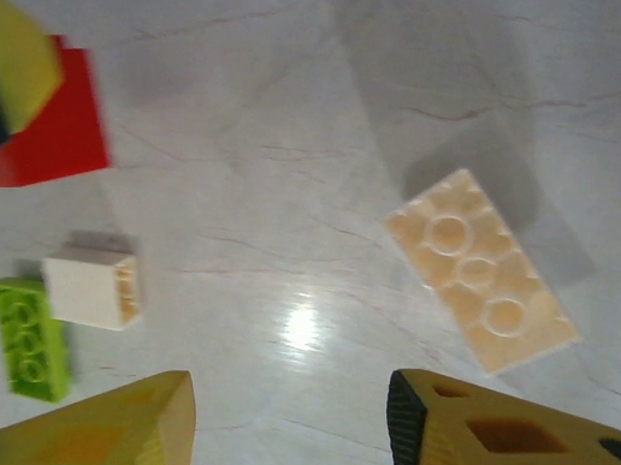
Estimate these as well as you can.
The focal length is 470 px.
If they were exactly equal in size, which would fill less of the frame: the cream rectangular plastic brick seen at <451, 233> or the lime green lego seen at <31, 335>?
the lime green lego
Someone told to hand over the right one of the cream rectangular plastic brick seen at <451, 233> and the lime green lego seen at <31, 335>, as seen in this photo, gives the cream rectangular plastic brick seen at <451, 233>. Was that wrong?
no
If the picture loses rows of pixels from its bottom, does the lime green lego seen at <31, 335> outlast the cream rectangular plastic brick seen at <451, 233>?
no
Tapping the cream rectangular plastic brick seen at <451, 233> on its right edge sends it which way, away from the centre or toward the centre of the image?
toward the centre
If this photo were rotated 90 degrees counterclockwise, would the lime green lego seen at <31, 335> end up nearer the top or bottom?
bottom
